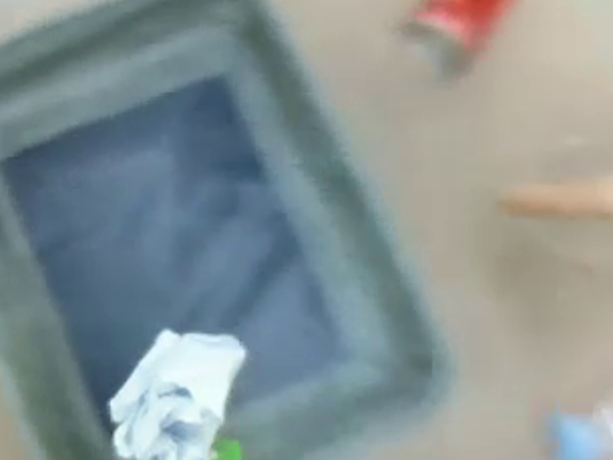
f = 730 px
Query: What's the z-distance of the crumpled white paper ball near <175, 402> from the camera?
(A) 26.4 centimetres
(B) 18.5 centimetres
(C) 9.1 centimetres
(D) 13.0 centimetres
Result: D
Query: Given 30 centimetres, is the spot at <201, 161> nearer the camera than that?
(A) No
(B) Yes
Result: A
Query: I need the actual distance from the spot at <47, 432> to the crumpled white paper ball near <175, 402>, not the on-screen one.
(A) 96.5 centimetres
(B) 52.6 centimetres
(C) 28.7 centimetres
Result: C
